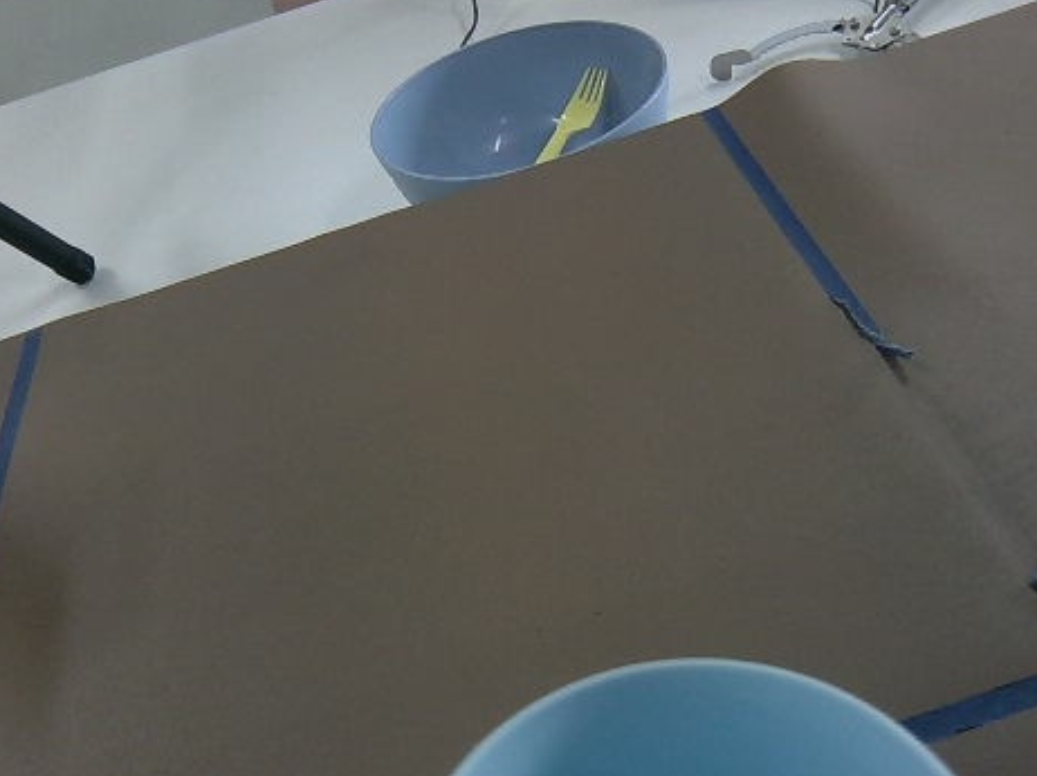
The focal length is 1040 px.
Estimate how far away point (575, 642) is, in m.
0.36
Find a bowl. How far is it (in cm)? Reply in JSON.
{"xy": [472, 117], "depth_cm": 72.3}
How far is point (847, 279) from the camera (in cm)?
46.3
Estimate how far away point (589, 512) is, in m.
0.40
